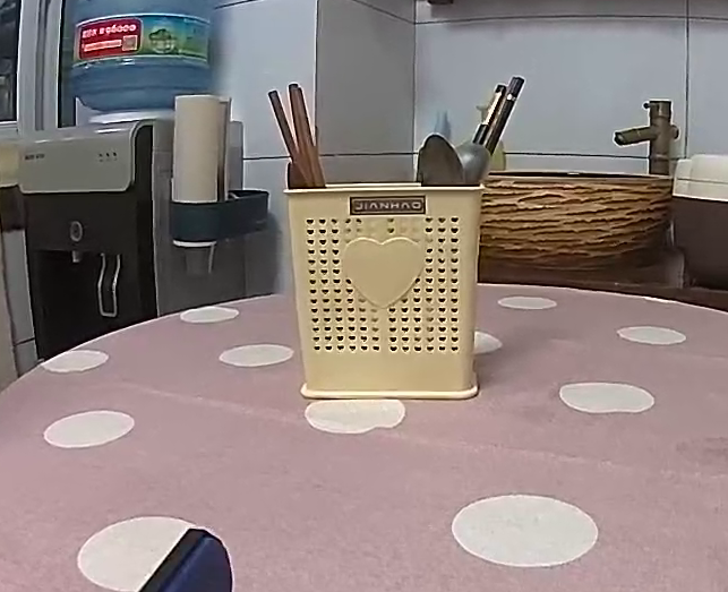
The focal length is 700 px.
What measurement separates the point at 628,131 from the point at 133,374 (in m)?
0.976

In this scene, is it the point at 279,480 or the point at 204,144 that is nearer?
the point at 279,480

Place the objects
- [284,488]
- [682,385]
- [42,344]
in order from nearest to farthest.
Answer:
[284,488] < [682,385] < [42,344]

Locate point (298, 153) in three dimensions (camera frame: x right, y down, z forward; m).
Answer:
(-0.054, -0.112, 0.545)

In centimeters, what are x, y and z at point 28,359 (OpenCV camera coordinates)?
(-64.9, 10.9, 122.4)

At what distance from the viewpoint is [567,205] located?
0.978 m

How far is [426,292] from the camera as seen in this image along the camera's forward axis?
19.49 inches

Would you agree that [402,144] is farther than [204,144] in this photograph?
Yes

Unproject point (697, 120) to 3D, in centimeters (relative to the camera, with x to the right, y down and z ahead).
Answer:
(64.9, -36.1, 124.1)

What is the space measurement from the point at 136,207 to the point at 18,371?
44.7 cm

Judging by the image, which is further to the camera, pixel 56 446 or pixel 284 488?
pixel 56 446

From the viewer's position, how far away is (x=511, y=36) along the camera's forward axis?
1.387 meters

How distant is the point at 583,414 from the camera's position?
0.459 meters

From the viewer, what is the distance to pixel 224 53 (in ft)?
4.092

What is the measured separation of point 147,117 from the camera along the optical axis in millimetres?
1129

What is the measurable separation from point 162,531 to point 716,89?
4.248 feet

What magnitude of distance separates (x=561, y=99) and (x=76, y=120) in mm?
990

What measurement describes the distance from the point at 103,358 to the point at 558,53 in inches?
43.42

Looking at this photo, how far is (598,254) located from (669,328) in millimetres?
340

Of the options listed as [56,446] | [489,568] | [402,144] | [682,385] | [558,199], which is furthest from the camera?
[402,144]

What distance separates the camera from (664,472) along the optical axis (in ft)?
1.195

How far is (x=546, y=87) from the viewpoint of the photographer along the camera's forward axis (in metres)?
1.372

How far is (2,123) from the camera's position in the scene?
117.4cm
